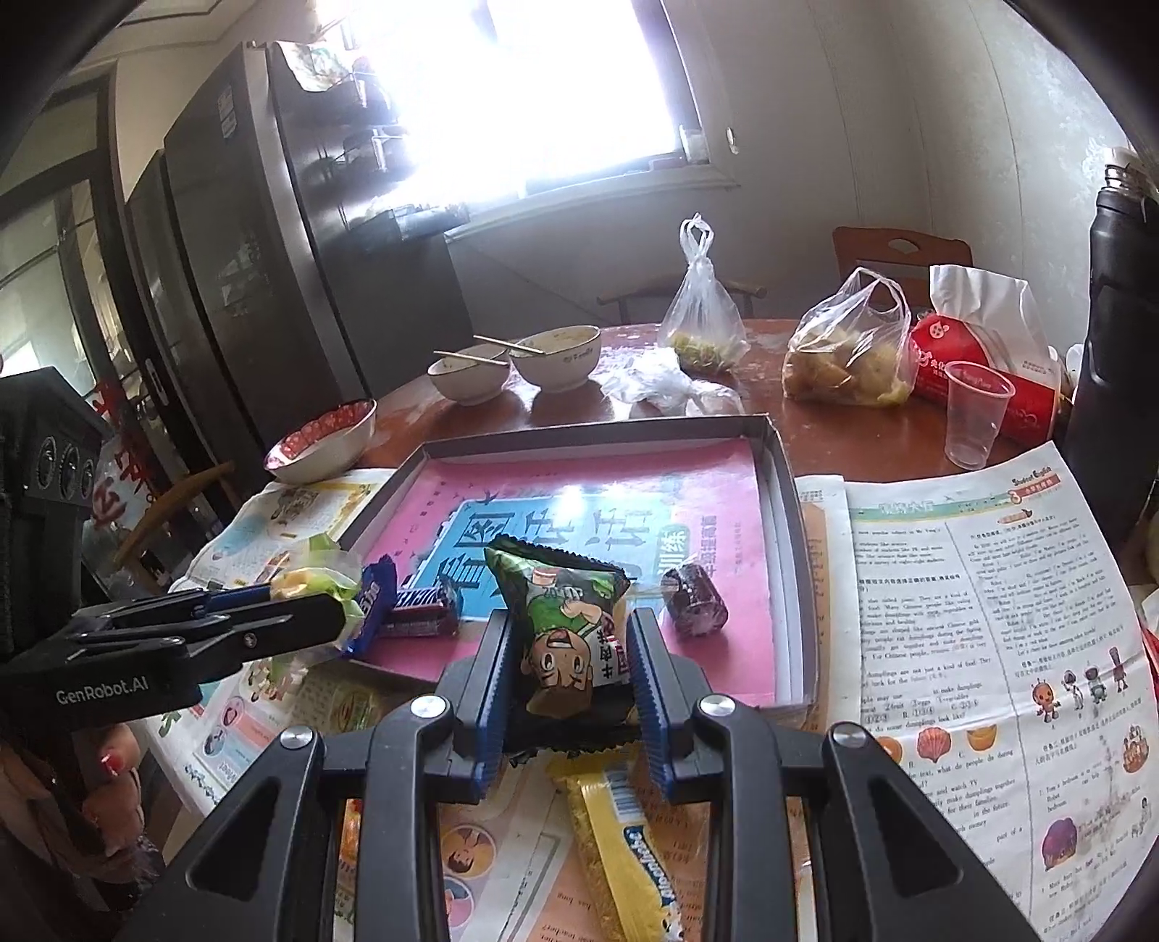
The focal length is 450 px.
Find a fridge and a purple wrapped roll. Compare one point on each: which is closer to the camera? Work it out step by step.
Fridge: at (240, 247), depth ≈ 69.0 cm
Purple wrapped roll: at (696, 598), depth ≈ 19.5 cm
Depths: 19.5 < 69.0
Closer: purple wrapped roll
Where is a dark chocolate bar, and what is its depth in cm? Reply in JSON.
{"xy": [421, 617], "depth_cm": 23.8}
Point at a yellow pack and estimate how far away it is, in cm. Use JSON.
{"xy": [624, 841], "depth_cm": 12.7}
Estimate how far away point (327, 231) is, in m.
0.765
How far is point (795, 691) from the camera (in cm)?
16.1
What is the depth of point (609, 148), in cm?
101.1
